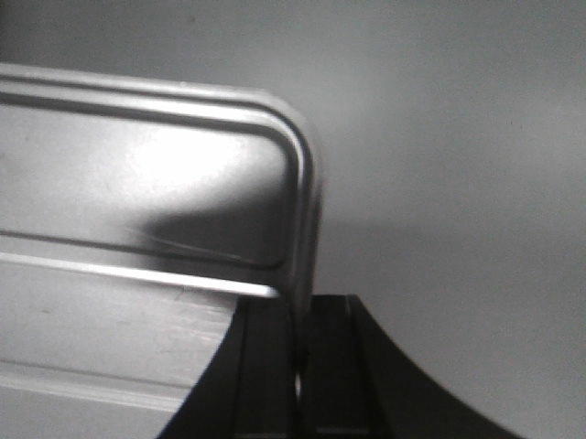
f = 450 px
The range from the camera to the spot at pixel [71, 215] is 12.2 centimetres.
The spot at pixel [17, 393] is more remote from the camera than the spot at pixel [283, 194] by 2.8 centimetres.
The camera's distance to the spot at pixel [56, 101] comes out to 11.5 centimetres.
